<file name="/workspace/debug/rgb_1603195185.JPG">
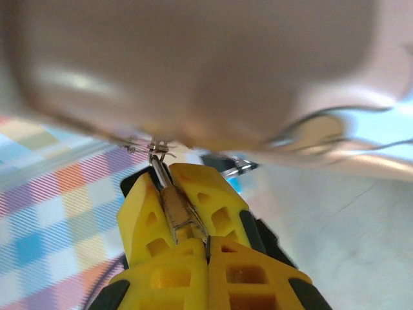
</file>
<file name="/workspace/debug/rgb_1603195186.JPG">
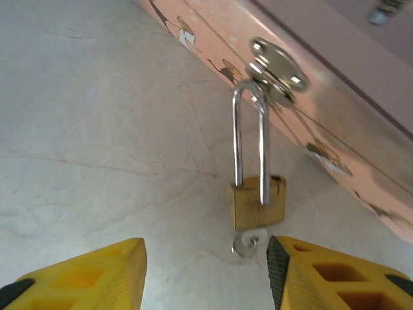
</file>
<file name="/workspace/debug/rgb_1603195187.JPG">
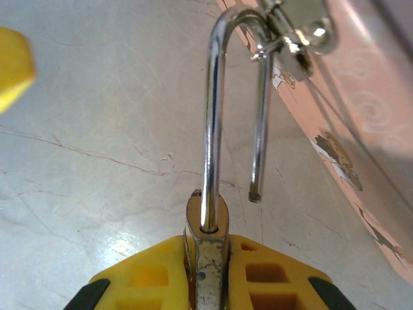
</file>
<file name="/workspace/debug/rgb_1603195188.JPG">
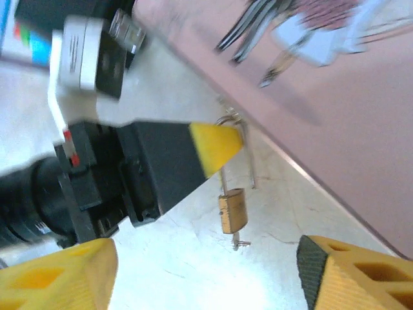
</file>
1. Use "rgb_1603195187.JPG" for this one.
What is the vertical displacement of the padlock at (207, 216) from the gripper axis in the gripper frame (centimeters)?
3.0 cm up
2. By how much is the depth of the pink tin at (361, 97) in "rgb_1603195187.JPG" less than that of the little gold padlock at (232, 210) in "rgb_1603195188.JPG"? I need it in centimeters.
12.0 cm
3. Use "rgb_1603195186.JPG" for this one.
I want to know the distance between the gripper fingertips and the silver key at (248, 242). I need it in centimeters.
6.5 cm
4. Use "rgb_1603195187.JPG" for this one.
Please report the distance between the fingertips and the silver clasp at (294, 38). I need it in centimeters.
7.4 cm
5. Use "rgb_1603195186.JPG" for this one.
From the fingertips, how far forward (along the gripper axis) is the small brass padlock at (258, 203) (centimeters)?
4.0 cm
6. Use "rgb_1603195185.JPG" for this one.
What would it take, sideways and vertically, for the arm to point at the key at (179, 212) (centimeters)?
1.1 cm left; 1.1 cm up
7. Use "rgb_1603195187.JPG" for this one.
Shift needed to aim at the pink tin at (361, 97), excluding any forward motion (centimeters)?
3.0 cm right; 6.1 cm up
